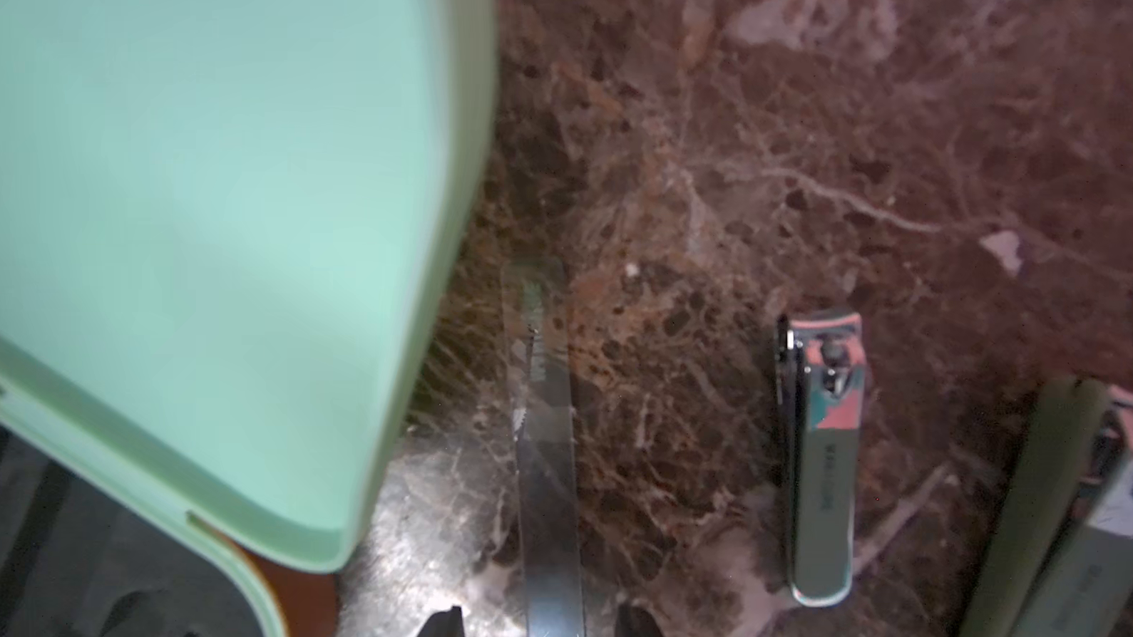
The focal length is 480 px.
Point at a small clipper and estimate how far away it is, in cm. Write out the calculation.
Pixel: (821, 459)
Endpoints: (820, 313), (830, 605)
Apparent size = √((830 - 820)² + (605 - 313)²) = 292 px
Physical size ≈ 5.9 cm
Distance from the camera = focal length · physical size / apparent size = 480 · 5.9 / 292 = 9.7 cm
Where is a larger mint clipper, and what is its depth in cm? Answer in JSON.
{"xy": [1068, 592], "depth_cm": 8.8}
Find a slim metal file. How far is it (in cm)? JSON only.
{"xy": [547, 501], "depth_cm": 10.5}
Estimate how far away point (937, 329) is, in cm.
9.5
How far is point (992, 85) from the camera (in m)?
0.089
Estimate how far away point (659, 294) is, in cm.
9.8
